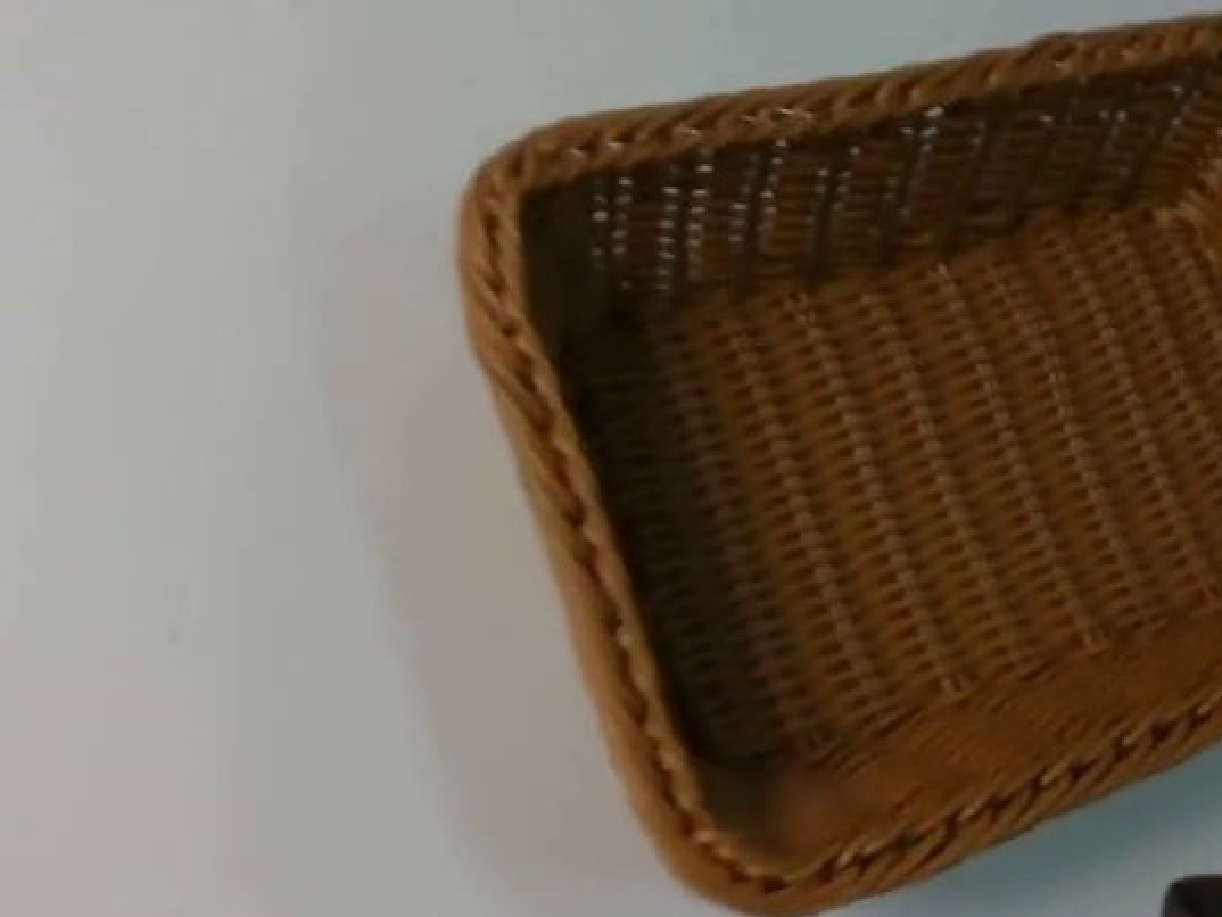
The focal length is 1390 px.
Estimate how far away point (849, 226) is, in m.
0.427
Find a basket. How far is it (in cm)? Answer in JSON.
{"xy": [570, 492], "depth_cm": 33.5}
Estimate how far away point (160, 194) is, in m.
0.389
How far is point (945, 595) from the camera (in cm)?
41.6
